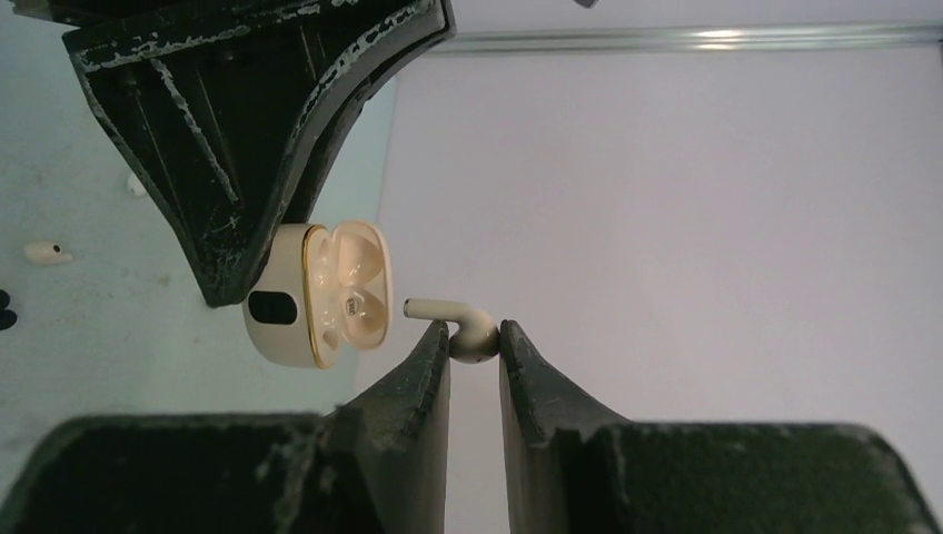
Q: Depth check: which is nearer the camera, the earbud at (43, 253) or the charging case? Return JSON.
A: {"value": "charging case"}
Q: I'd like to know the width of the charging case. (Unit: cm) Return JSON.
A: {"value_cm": 5.1}
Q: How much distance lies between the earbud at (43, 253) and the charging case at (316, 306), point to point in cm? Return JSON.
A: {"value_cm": 27.2}
